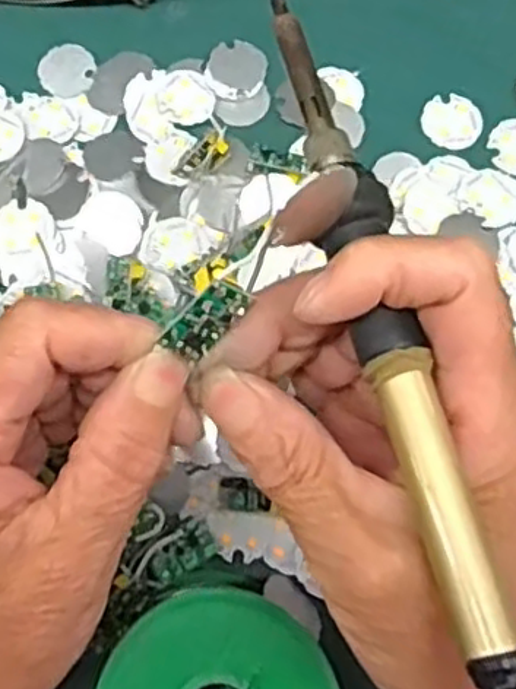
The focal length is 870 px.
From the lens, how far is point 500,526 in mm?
212

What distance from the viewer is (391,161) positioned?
352mm

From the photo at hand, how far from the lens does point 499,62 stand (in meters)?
0.366

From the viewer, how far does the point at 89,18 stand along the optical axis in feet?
1.167

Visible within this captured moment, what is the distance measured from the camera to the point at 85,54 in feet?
1.157

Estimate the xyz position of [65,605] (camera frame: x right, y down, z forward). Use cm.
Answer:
(-4.5, 5.9, 21.3)

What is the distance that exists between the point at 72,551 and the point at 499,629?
3.69 inches

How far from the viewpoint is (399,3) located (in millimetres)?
368

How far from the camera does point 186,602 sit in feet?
0.859

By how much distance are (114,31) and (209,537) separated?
208mm

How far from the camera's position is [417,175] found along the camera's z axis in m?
0.352

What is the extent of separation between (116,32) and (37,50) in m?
0.035

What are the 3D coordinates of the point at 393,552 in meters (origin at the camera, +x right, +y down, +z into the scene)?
(0.030, 0.045, 0.209)

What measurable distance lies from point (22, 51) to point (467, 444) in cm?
25.1

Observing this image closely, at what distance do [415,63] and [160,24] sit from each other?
0.111 metres

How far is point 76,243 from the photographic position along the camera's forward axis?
0.327 meters

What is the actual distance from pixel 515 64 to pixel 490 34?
0.017 meters

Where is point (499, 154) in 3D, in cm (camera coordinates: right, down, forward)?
(9.9, -7.9, 35.8)
